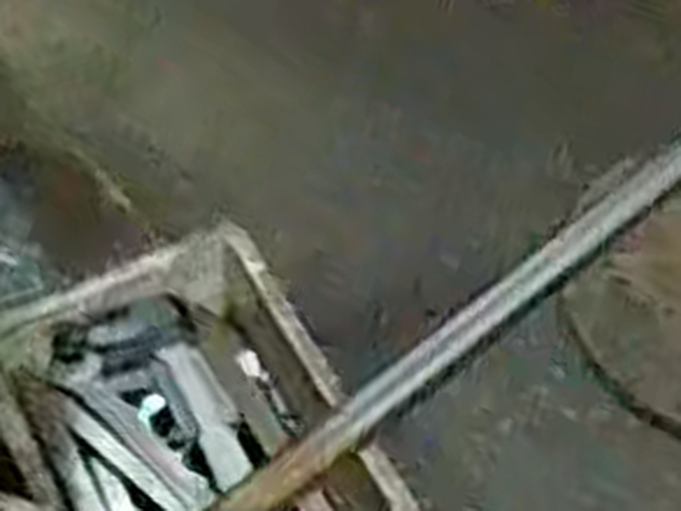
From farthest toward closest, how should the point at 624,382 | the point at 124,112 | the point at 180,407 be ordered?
the point at 124,112, the point at 624,382, the point at 180,407

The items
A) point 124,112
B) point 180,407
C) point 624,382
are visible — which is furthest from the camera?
point 124,112

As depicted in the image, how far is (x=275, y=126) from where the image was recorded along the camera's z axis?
84.41 inches

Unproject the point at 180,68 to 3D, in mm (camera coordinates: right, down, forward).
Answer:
(-210, -247, 2096)

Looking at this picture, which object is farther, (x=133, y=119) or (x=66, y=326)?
(x=133, y=119)

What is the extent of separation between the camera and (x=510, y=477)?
1616 millimetres

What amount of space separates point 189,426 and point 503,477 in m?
1.021

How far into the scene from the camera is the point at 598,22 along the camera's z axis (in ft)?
6.945

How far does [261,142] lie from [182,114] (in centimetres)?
11.8

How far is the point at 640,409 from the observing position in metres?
1.611

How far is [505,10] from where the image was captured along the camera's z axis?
2143mm

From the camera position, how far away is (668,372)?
1612mm

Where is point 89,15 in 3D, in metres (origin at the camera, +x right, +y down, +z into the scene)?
(-0.324, -0.311, 2.072)

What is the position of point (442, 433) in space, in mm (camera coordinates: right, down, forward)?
(106, 185, 1612)

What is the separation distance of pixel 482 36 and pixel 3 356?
158.8 cm

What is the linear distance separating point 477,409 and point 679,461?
0.218 m

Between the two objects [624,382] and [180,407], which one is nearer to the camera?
[180,407]

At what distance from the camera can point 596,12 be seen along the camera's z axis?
211.1 cm

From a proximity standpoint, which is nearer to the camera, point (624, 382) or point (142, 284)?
point (142, 284)

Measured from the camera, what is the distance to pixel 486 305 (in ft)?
1.830

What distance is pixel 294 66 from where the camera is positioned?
217.3cm

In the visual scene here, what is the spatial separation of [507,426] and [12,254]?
0.959 meters
